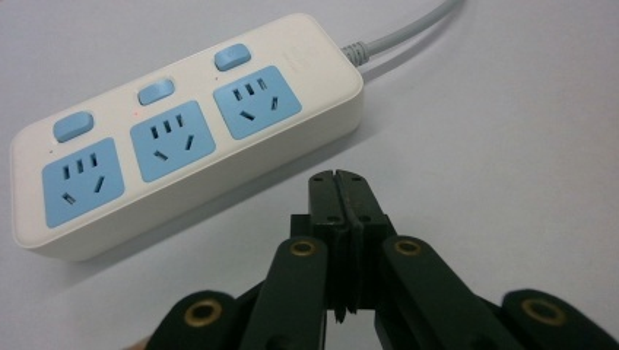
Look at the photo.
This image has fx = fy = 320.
Measured along its longest side, the white power strip seen at 181,131 is about 0.163 meters.
